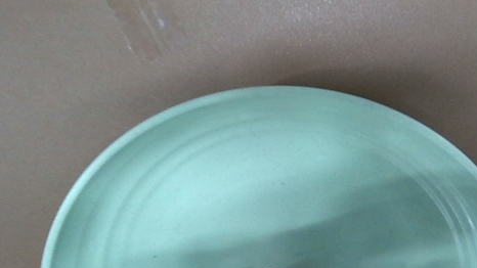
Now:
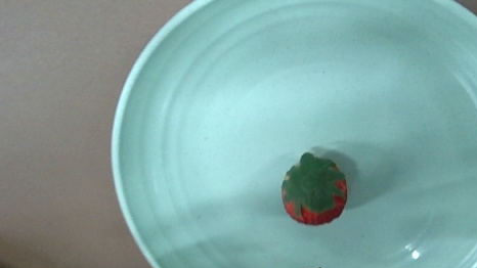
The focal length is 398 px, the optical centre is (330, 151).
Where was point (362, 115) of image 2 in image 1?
[325, 225]
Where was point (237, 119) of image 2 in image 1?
[190, 234]
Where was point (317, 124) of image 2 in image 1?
[278, 236]
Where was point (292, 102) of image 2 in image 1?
[249, 215]
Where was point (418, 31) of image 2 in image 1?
[378, 141]
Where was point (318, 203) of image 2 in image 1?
out of view
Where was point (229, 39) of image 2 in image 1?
[180, 154]
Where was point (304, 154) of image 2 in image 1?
out of view
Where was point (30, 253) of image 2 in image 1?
out of view
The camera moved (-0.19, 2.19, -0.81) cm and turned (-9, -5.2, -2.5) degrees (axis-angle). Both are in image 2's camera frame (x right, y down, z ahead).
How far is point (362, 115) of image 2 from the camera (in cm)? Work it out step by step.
Same point in image 1: (325, 225)
Lens distortion: small
Corrected for the turn = (325, 225) rotated by (9, 5.2, 2.5) degrees = (359, 162)
Disparity in y = 162 - 115 = 47 px
Pixels from centre = 162 - 151 = 11 px
Depth = (focal length * move down - pixels from centre * move ahead) / disparity = (398 * 2.19 - 11 * (-0.81)) / 47 = (871.62 - (-8.91)) / 47 = 880.53 / 47 = 18.7 cm
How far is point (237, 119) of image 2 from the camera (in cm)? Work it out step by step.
Same point in image 1: (190, 234)
Lens distortion: small
Corrected for the turn = (190, 234) rotated by (9, 5.2, 2.5) degrees = (230, 164)
Disparity in y = 164 - 119 = 45 px
Pixels from centre = 164 - 151 = 13 px
Depth = (focal length * move down - pixels from centre * move ahead) / disparity = (398 * 2.19 - 13 * (-0.81)) / 45 = (871.62 - (-10.53)) / 45 = 882.15 / 45 = 19.6 cm
